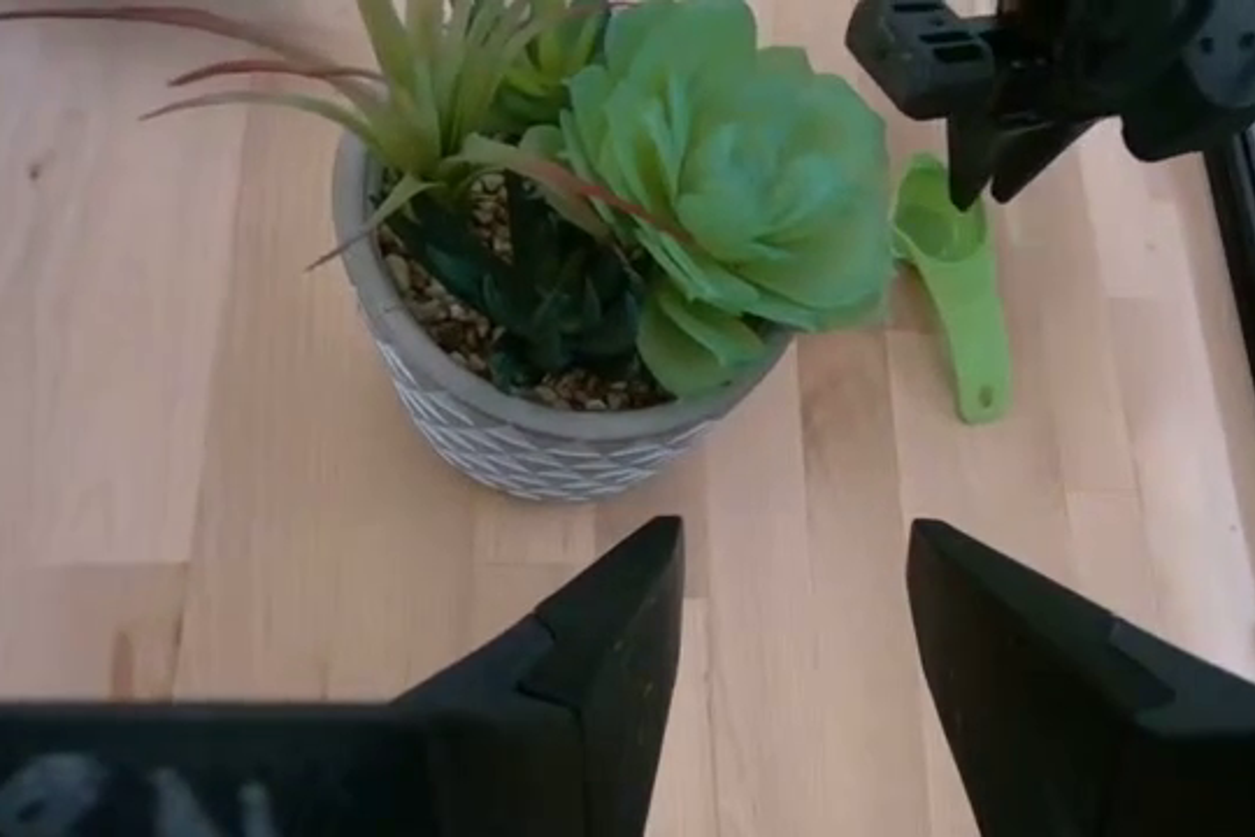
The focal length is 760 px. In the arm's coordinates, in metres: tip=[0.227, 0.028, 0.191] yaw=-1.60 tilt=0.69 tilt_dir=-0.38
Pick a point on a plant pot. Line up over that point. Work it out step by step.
Plant pot: at (551, 454)
Going straight down, the gripper lands at: (612, 601)
Offset right in the picture: about -0.031 m
Offset up in the picture: about 0.034 m
Picture right, in the arm's axes = (cos(yaw), sin(yaw)) = (cos(-1.60), sin(-1.60)) = (-0.029, -1.000)
Picture up, in the arm's axes = (-sin(yaw), cos(yaw)) = (1.000, -0.029)
Move = offset right * picture right + offset up * picture up = -0.031 * (-0.029, -1.000) + 0.034 * (1.000, -0.029) = (0.035, 0.030) m
New position = tip + move = (0.227, 0.028) + (0.035, 0.030) = (0.262, 0.058) m
Length of the move = sqrt(0.035^2 + 0.030^2) = 0.046 m
Lined up before moving (within 0.02 m)? 0.046 >= 0.02, so no
